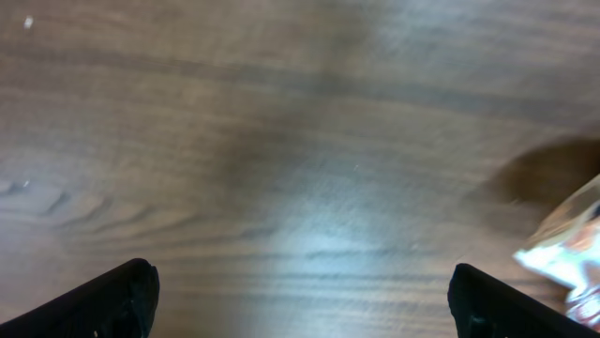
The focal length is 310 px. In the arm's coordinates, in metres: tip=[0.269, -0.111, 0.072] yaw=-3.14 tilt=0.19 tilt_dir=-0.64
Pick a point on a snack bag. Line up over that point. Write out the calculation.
Snack bag: pixel (559, 253)
Going straight down, the gripper lands at: (321, 181)
Gap right in the picture ≈ 0.106 m
Gap up in the picture ≈ -0.012 m
Picture right, in the arm's axes = (cos(yaw), sin(yaw)) = (cos(-3.14), sin(-3.14)) = (-1.000, -0.002)
Picture up, in the arm's axes = (-sin(yaw), cos(yaw)) = (0.002, -1.000)
Move = gap right × picture right + gap up × picture up = 0.106 × (-1.000, -0.002) + (-0.012) × (0.002, -1.000) = (-0.106, 0.012) m
Goal = tip + move = (0.269, -0.111) + (-0.106, 0.012) = (0.163, -0.099) m
Length of the move = √((-0.106)² + 0.012²) = 0.107 m
Lined up to begin with (within 0.02 m)? 0.107 ≥ 0.02, so no
